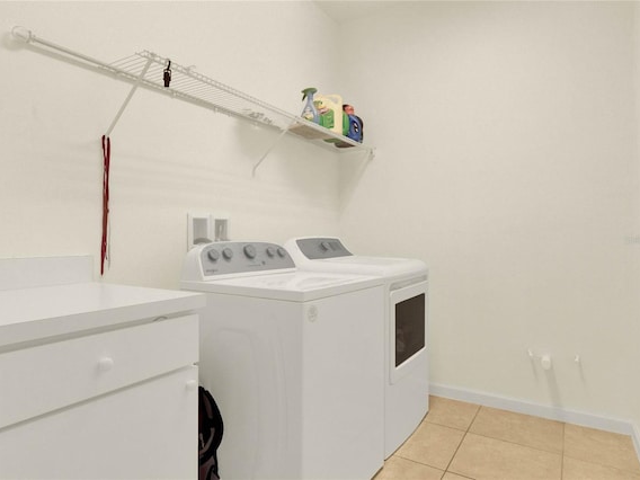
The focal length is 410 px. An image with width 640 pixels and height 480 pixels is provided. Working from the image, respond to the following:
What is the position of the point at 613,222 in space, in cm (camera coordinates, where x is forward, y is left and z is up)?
(205, -142, 8)

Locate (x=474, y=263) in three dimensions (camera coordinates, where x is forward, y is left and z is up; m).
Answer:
(2.37, -0.87, -0.13)

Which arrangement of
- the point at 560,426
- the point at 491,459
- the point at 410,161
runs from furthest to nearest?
the point at 410,161, the point at 560,426, the point at 491,459

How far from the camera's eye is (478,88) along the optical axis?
2.37 metres

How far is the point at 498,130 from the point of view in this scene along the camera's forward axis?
7.59ft

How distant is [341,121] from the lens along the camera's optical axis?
2.37 m

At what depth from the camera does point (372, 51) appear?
8.90ft

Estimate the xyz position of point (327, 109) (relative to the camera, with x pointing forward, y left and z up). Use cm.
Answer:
(232, -4, 73)

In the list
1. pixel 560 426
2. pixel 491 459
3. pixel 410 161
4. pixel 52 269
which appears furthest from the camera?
pixel 410 161

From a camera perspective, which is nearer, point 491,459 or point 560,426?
point 491,459

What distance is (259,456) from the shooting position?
1310 mm

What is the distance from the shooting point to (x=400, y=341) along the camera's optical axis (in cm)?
187

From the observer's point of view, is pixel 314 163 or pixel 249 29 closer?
pixel 249 29

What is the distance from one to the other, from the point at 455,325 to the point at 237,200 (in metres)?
1.45

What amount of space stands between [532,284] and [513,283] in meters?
0.09

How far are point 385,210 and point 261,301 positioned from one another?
151cm

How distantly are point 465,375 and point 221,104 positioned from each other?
197cm

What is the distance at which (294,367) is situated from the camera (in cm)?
123

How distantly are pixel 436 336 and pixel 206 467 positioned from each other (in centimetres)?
158

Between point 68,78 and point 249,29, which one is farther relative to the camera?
point 249,29

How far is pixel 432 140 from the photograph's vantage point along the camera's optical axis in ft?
8.20

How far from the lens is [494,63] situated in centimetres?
233

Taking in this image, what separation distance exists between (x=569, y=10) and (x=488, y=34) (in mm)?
381
